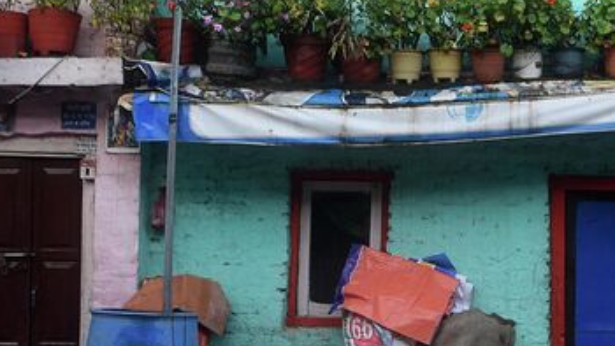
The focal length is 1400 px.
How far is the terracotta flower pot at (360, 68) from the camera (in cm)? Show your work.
Opposite edges: (340, 70), (381, 70)
Physical size ≈ 31.3 cm
Size in pixels = 381 - 340 = 41 px
Depth = focal length * physical size / size in pixels = 1400 * 31.3 / 41 = 1068.8 cm
